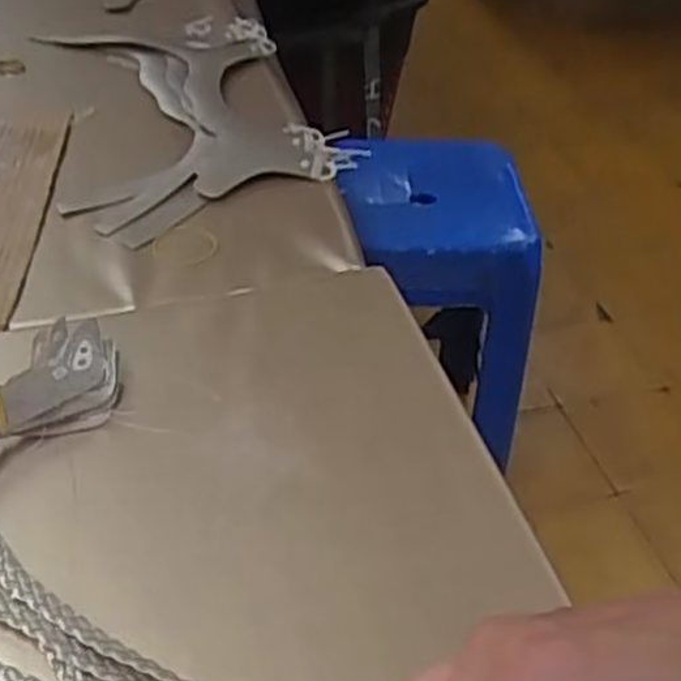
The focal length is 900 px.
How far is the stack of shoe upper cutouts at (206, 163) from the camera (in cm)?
73.5
